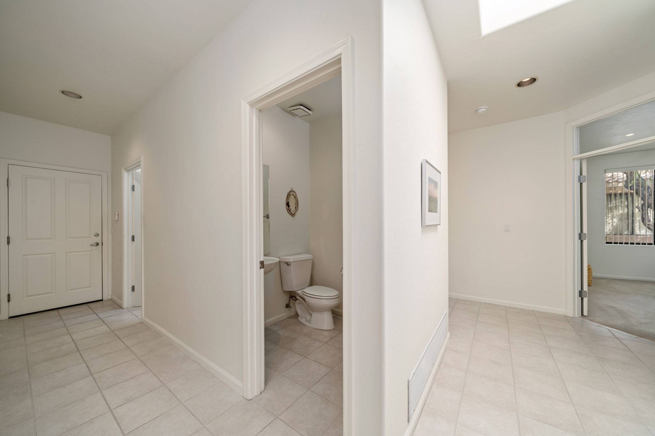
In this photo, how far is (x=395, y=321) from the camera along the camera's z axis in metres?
1.14

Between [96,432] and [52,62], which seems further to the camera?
[52,62]

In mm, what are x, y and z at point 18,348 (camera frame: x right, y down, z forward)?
(-2893, 1226, 2336)

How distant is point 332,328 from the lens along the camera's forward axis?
2711mm

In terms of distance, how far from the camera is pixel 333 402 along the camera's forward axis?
1.60 m

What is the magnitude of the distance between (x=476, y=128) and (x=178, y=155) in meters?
3.85

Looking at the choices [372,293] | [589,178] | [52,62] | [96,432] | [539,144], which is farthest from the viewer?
[589,178]

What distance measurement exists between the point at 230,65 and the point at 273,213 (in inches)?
61.2

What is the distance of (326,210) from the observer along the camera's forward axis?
3.28 metres

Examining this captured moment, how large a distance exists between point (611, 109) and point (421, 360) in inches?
127

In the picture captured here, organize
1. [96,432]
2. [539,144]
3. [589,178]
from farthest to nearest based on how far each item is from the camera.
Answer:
[589,178], [539,144], [96,432]

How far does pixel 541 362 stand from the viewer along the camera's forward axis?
204 cm

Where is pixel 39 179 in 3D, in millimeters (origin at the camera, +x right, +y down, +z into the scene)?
(-3853, -509, 3332)

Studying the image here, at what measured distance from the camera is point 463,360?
208 centimetres

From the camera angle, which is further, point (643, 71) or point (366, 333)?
point (643, 71)

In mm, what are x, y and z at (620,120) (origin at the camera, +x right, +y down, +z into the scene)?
(2979, -989, 2537)

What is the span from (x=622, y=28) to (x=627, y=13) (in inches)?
6.4

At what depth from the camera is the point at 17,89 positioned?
2.55 m

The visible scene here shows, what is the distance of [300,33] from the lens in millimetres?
1365

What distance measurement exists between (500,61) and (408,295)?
2174mm

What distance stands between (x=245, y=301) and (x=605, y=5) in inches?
117

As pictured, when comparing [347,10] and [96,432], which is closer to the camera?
[347,10]

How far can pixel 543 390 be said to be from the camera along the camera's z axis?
1717 mm
